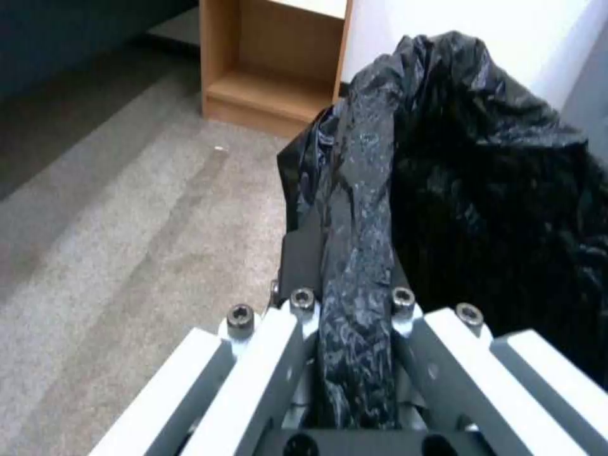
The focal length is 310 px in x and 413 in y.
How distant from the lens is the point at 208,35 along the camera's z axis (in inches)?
33.42

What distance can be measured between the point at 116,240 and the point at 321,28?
2.738 feet

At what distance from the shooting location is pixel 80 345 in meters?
0.43

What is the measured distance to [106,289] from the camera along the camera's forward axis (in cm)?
49.9

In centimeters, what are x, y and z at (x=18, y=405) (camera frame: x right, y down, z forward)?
(-35.3, 16.6, 37.9)

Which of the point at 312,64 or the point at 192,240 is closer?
the point at 192,240

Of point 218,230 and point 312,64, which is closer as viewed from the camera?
point 218,230

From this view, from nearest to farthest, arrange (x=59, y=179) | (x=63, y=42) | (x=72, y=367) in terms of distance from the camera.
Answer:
(x=72, y=367), (x=63, y=42), (x=59, y=179)

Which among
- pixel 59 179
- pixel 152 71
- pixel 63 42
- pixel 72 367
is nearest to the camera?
pixel 72 367

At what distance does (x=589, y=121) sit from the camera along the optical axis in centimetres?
98.1

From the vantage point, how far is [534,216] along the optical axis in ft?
0.62

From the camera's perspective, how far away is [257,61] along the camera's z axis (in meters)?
1.14

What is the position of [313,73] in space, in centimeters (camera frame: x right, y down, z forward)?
(3.5, -42.2, 112.7)

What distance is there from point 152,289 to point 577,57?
4.641ft

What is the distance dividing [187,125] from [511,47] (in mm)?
1108

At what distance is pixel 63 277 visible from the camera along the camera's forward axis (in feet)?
1.64

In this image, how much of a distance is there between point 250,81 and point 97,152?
0.47m

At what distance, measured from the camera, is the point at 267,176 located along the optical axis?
0.79 meters

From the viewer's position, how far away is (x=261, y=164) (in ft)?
2.68

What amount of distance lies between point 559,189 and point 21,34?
66.1cm

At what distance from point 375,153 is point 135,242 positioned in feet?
1.84

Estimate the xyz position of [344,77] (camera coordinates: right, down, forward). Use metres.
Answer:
(0.157, -0.434, 1.195)

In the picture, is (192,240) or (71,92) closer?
(192,240)
